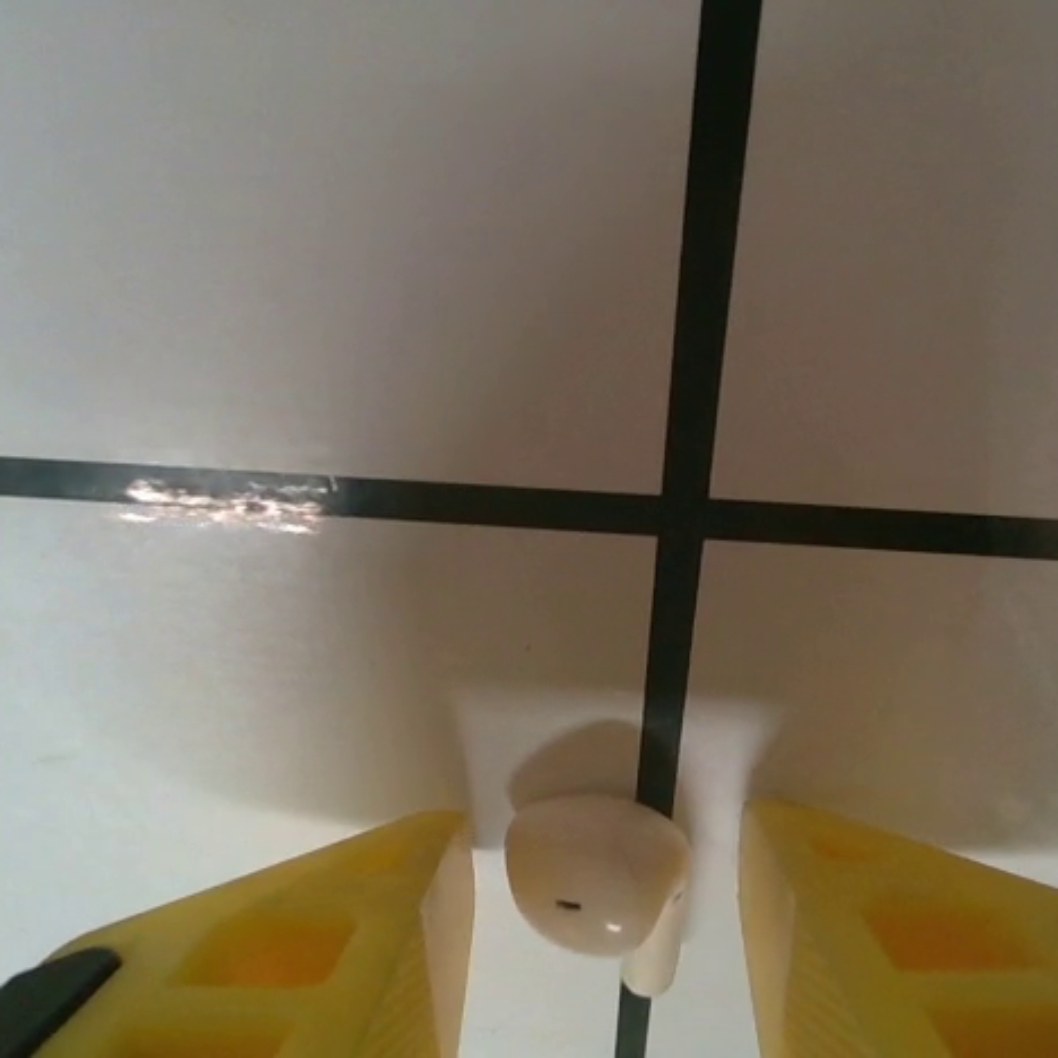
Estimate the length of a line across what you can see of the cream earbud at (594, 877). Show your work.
Actual size ≈ 1.5 cm
Endpoints: (587, 953), (603, 796)
Apparent size = √((603 − 587)² + (953 − 796)²) = 158 px
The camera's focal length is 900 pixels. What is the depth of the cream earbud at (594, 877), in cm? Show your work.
Distance from the camera = focal length × actual size / apparent size = 900 × 1.5 / 158 = 8.5 cm
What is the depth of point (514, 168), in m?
0.063
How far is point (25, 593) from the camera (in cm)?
8.5
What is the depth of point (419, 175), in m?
0.063
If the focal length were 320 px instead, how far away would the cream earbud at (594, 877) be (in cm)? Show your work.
Distance from the camera = focal length × actual size / apparent size = 320 × 1.5 / 158 = 3.0 cm
